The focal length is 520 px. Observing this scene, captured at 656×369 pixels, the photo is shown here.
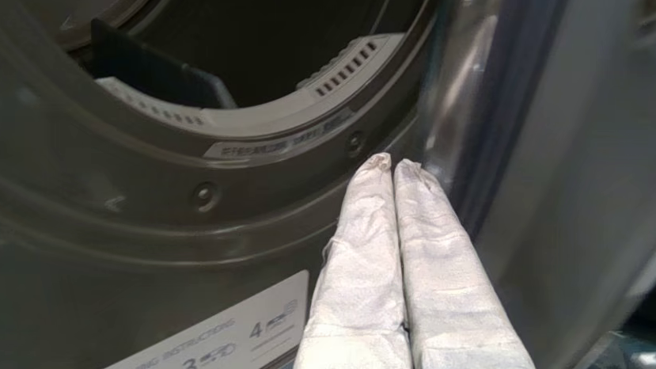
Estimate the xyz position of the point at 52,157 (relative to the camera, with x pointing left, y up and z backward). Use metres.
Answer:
(0.157, 0.015, -0.302)

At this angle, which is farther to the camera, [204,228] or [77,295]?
[204,228]

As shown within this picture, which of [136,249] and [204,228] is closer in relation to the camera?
[136,249]

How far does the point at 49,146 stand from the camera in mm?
298

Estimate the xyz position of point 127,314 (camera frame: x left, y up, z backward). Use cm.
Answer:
(13.8, -9.0, -35.7)

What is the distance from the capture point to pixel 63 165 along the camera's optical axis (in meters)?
0.31

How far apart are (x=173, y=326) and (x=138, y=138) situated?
148 mm

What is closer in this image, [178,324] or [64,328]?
[64,328]

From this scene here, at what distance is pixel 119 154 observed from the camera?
1.077 ft

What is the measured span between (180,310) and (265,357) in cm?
13.6

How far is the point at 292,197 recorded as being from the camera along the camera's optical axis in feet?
1.48

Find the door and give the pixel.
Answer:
(590, 157)

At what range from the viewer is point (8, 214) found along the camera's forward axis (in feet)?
0.95

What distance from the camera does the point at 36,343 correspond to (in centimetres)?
31.4

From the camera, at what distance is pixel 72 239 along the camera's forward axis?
320 millimetres

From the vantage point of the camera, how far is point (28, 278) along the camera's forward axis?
301mm

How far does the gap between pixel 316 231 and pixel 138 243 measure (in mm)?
170

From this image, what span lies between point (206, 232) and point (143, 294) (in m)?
0.06
